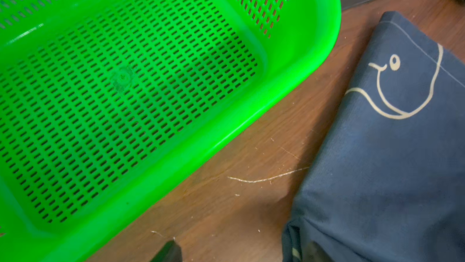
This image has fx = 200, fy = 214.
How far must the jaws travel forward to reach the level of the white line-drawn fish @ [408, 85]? 18.5 centimetres
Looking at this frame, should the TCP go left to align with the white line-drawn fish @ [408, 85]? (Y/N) N
